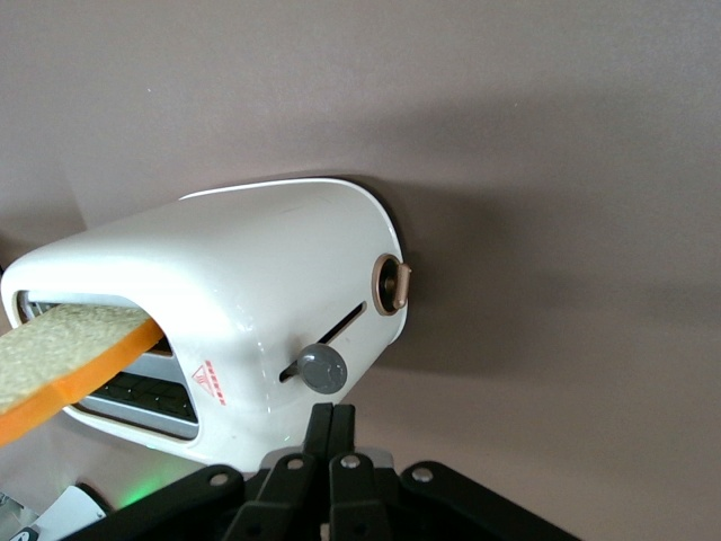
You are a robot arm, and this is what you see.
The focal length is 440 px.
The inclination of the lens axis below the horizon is 53 deg.
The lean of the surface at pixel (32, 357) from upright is 4 deg.
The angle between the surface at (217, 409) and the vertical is 87 deg.
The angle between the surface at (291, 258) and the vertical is 2 deg.
